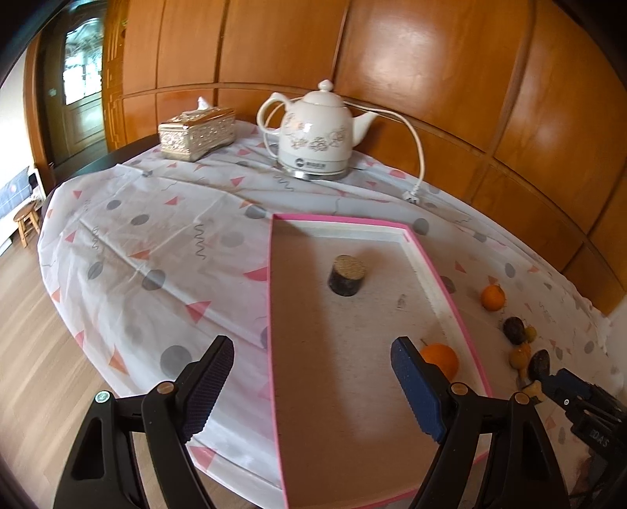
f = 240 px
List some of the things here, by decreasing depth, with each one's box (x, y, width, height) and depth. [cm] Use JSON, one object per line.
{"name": "gold tissue box", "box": [158, 107, 77, 55], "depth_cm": 40.0}
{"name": "white ceramic electric kettle", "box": [257, 80, 120, 99], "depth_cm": 37.3}
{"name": "orange fruit", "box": [480, 284, 26, 28], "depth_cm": 26.3}
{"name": "dark cylindrical block", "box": [328, 255, 38, 42], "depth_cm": 23.1}
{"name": "orange fruit", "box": [420, 343, 39, 39], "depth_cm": 17.2}
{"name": "white tray with pink rim", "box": [268, 214, 223, 295], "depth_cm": 15.2}

